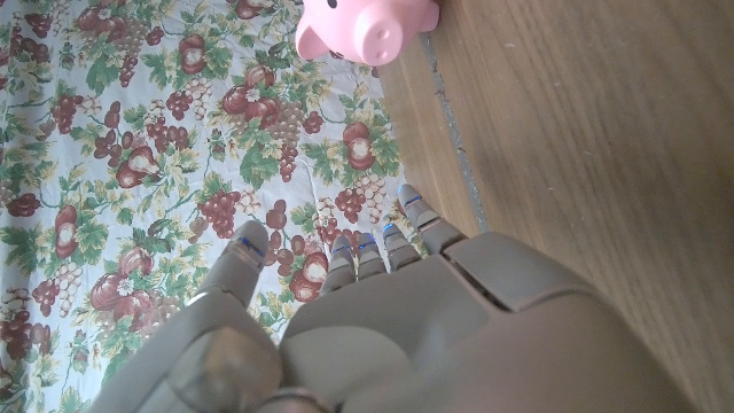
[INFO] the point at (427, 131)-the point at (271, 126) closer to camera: The point at (427, 131)
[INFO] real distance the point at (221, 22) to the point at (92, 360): 67.3 centimetres
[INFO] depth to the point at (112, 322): 47.2 centimetres
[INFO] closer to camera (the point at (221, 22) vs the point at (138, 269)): The point at (138, 269)
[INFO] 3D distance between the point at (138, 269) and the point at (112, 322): 9.4 centimetres
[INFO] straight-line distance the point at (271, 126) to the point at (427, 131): 34.8 centimetres
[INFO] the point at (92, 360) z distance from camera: 46.1 centimetres
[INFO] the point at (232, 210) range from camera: 50.5 centimetres
